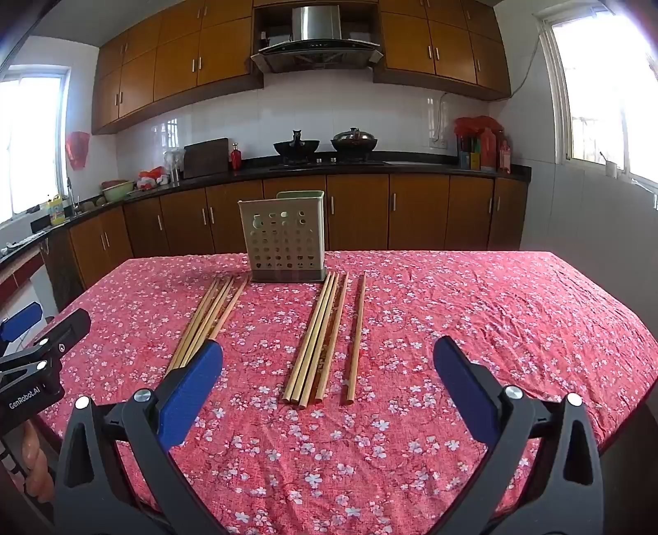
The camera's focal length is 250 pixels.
Prompt: Which is nearer in depth, the spot at pixel (x=235, y=59) or the spot at pixel (x=419, y=151)?
Response: the spot at pixel (x=235, y=59)

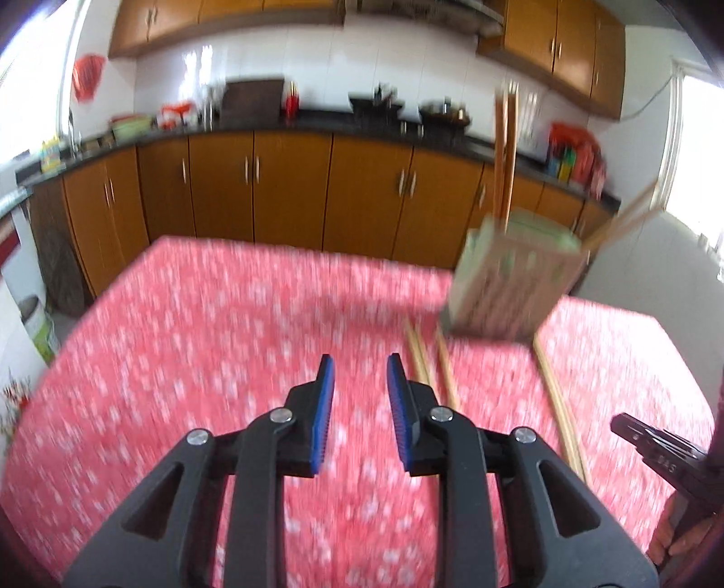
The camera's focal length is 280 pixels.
Prompt: Which is nearer in depth, the spot at pixel (x=447, y=113) or the spot at pixel (x=512, y=294)?
Response: the spot at pixel (x=512, y=294)

